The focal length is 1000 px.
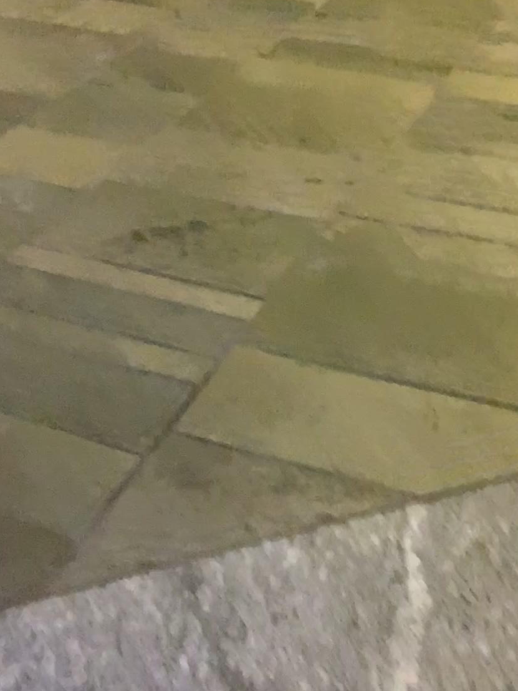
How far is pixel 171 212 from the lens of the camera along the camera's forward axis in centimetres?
179

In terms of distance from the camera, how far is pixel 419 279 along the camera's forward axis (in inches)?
62.2

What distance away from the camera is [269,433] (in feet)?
4.29

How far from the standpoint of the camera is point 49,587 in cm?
111

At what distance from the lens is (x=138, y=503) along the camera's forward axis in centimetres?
122

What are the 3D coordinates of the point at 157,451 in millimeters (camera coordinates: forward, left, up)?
(1289, 130, -137)

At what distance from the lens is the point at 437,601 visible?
107 centimetres

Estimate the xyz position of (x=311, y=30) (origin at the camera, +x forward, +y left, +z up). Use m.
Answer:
(2.55, -0.13, 0.79)

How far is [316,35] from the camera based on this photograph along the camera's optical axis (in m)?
2.52

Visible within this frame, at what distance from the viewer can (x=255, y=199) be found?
5.97 ft

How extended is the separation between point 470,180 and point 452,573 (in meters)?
0.95

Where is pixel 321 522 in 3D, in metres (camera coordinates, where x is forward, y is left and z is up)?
(1.17, -0.07, -0.21)

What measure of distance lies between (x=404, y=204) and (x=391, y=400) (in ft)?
1.82

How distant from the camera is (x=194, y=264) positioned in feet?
5.39
